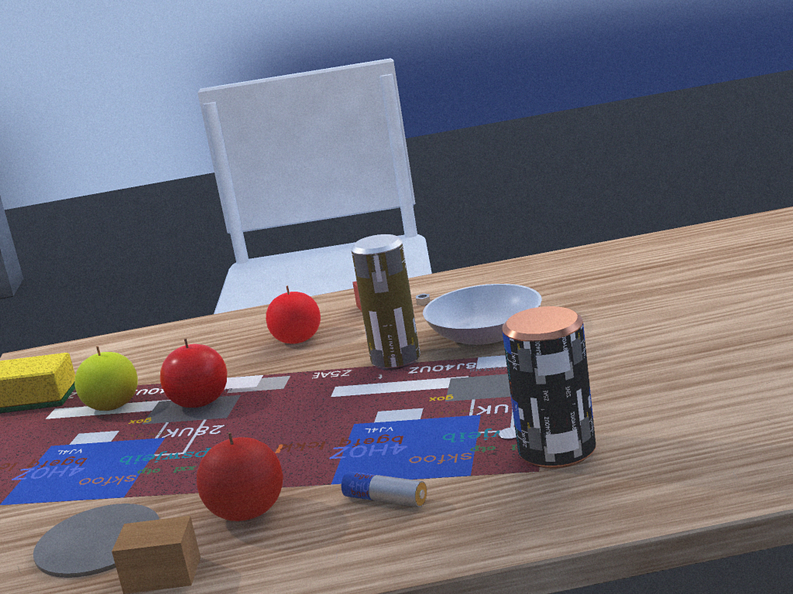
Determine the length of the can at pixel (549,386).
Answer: Tip to tip, the can at pixel (549,386) measures about 133 millimetres.
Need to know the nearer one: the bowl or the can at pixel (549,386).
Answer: Out of the bowl and the can at pixel (549,386), closest to the camera is the can.
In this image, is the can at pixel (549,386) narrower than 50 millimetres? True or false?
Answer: False
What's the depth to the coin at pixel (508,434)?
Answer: The range from the camera to the coin at pixel (508,434) is 1020 millimetres.
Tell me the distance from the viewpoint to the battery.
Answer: Measured from the camera, the battery is 933 millimetres away.
